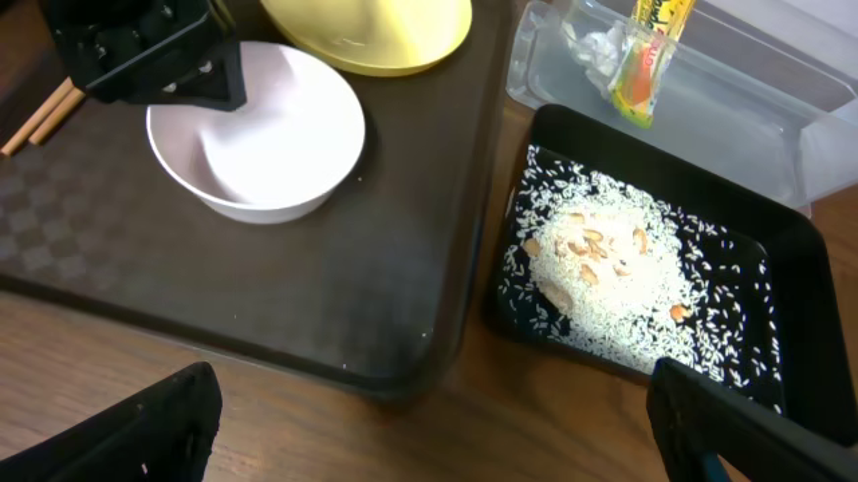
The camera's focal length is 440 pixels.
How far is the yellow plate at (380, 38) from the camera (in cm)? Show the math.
True span ~ 14.5 cm
Edges: (287, 38), (464, 38)
Apparent span = 464 - 287 = 177 px
Distance = focal length * true span / apparent span = 440 * 14.5 / 177 = 36.0 cm
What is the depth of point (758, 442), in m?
0.062
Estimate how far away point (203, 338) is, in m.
0.243
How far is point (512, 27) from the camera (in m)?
0.418
